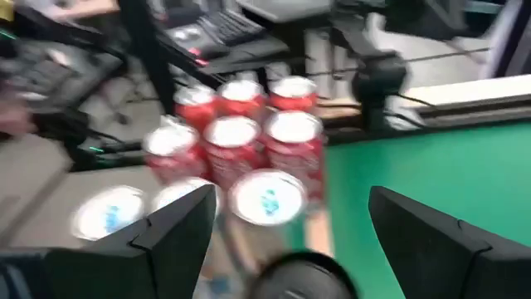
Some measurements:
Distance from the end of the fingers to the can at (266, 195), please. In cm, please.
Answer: Approximately 9.2 cm
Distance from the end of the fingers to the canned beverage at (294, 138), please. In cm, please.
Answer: Approximately 15.9 cm
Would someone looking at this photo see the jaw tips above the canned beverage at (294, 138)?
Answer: No
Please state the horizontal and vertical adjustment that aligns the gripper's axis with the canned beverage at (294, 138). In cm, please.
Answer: 1.4 cm right, 2.6 cm down
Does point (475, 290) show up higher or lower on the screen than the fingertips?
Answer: Lower
